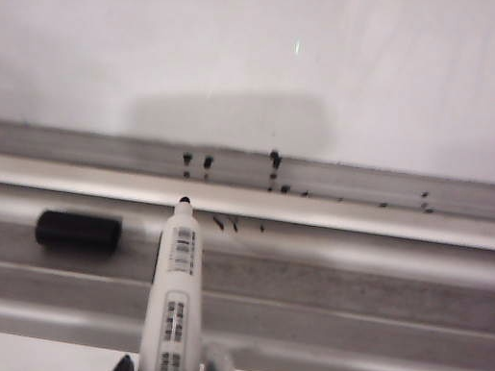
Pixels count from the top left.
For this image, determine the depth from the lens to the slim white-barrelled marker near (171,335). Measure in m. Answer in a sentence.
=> Measured from the camera, the slim white-barrelled marker near (171,335) is 0.104 m away.
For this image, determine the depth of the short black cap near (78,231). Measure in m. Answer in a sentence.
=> Measured from the camera, the short black cap near (78,231) is 0.181 m away.
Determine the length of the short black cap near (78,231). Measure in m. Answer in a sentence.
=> Based on the photo, the length of the short black cap near (78,231) is estimated at 0.036 m.
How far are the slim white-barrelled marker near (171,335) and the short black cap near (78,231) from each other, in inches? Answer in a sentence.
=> Between the slim white-barrelled marker near (171,335) and the short black cap near (78,231), the distance is 3.6 in.
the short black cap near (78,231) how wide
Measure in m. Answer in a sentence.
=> The width of the short black cap near (78,231) is 0.017 m.
